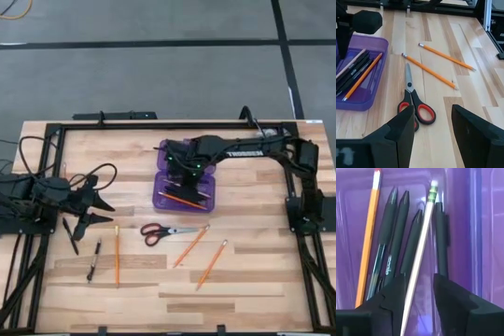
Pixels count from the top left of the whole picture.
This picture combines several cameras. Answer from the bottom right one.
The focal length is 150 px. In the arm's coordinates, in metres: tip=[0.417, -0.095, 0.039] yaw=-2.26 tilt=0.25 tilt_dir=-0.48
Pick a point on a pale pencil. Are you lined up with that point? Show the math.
Pale pencil: pixel (419, 256)
Spot straight below the gripper: (417, 267)
Gap right in the picture ≈ 0.001 m
Gap up in the picture ≈ 0.011 m
Picture right, in the arm's axes = (cos(yaw), sin(yaw)) = (cos(-2.26), sin(-2.26)) = (-0.636, -0.772)
Picture up, in the arm's axes = (-sin(yaw), cos(yaw)) = (0.772, -0.636)
Move = gap right × picture right + gap up × picture up = 0.001 × (-0.636, -0.772) + 0.011 × (0.772, -0.636) = (0.008, -0.008) m
Target = tip + move = (0.417, -0.095) + (0.008, -0.008) = (0.425, -0.103) m
Length of the move = √(0.008² + (-0.008)²) = 0.011 m
Lined up (within 0.02 m)? 0.011 < 0.02, so yes
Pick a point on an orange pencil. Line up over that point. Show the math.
Orange pencil: pixel (367, 238)
Spot straight below the gripper: (417, 267)
Gap right in the picture ≈ -0.048 m
Gap up in the picture ≈ 0.029 m
Picture right, in the arm's axes = (cos(yaw), sin(yaw)) = (cos(-2.26), sin(-2.26)) = (-0.636, -0.772)
Picture up, in the arm's axes = (-sin(yaw), cos(yaw)) = (0.772, -0.636)
Move = gap right × picture right + gap up × picture up = -0.048 × (-0.636, -0.772) + 0.029 × (0.772, -0.636) = (0.053, 0.019) m
Target = tip + move = (0.417, -0.095) + (0.053, 0.019) = (0.470, -0.076) m
Length of the move = √(0.053² + 0.019²) = 0.056 m
Lined up to begin with (within 0.02 m)? 0.056 ≥ 0.02, so no
